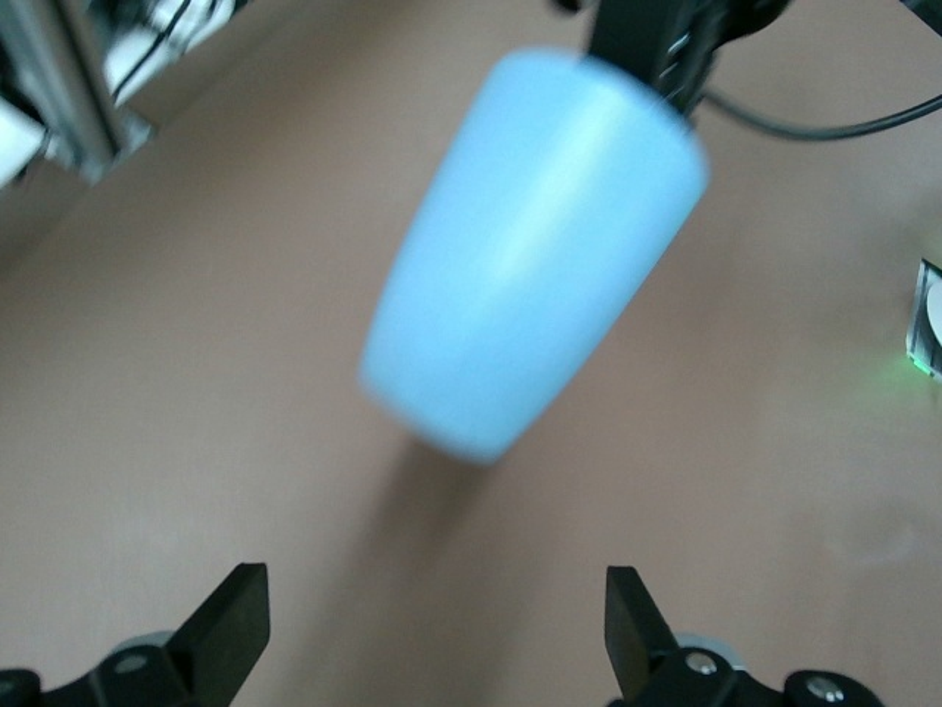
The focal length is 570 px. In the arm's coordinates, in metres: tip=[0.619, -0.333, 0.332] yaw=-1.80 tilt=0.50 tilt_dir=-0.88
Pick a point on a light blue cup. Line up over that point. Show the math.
Light blue cup: at (570, 177)
Spot straight below the gripper: (338, 554)
Gap right in the picture ~ 0.040 m
Gap up in the picture ~ 0.126 m
Picture right, in the arm's axes = (cos(yaw), sin(yaw)) = (cos(-1.80), sin(-1.80)) = (-0.227, -0.974)
Picture up, in the arm's axes = (-sin(yaw), cos(yaw)) = (0.974, -0.227)
Move = gap right * picture right + gap up * picture up = 0.040 * (-0.227, -0.974) + 0.126 * (0.974, -0.227) = (0.114, -0.068) m
Goal = tip + move = (0.619, -0.333) + (0.114, -0.068) = (0.733, -0.401) m
Distance to move = sqrt(0.114**2 + (-0.068)**2) = 0.133 m
Lined up before moving (within 0.02 m)? 0.133 >= 0.02, so no
